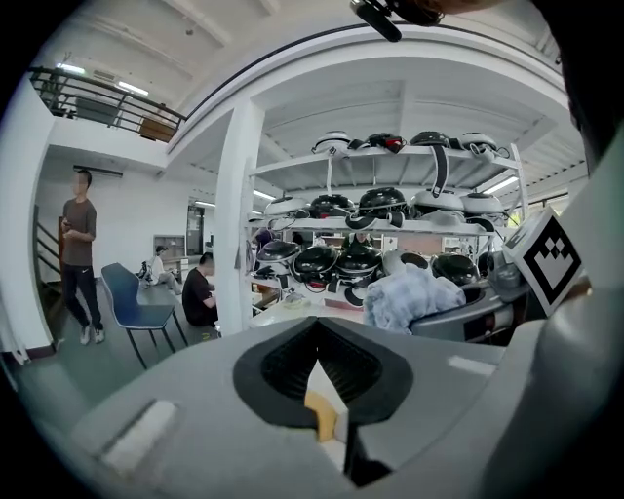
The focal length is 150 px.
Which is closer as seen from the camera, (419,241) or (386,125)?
(386,125)

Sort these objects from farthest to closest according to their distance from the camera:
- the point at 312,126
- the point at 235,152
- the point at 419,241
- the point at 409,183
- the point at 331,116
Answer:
the point at 419,241 → the point at 312,126 → the point at 331,116 → the point at 409,183 → the point at 235,152

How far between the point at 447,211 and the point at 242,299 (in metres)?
1.54

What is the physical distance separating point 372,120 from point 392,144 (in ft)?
4.43

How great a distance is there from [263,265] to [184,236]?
3.83 meters

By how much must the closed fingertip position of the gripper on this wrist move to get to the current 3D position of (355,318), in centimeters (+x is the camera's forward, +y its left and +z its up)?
(110.9, -35.5, -58.0)

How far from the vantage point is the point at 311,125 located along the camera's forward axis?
1.61 meters

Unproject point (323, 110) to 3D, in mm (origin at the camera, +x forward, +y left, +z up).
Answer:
(1350, -98, 1604)

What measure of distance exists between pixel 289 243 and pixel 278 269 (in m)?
0.31

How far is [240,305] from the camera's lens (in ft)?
3.71

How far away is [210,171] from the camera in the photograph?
2685 millimetres

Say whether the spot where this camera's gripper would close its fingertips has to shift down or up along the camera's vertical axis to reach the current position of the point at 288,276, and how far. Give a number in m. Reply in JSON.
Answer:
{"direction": "down", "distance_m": 0.135}

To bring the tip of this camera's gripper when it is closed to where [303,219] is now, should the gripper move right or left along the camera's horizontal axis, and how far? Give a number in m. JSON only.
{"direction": "left", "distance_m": 0.073}

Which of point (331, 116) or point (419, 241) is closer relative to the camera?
point (331, 116)

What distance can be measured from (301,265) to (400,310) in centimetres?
87.1

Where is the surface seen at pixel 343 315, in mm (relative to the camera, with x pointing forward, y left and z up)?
(1280, -268, -628)

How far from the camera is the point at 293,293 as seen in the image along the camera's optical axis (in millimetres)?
1435

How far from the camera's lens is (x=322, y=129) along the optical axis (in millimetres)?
1680

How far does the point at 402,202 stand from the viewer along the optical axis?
73.4 centimetres

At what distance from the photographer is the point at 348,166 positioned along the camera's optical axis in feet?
2.90

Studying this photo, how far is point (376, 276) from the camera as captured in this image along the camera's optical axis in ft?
3.06

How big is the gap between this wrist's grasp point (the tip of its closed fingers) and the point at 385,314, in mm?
82

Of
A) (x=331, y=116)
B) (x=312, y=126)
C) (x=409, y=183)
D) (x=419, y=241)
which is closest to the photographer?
(x=409, y=183)

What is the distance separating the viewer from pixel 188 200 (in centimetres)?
321.9

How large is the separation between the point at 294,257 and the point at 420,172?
112.5cm

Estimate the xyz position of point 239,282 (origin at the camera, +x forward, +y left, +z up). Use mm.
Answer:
(1121, 622, -286)
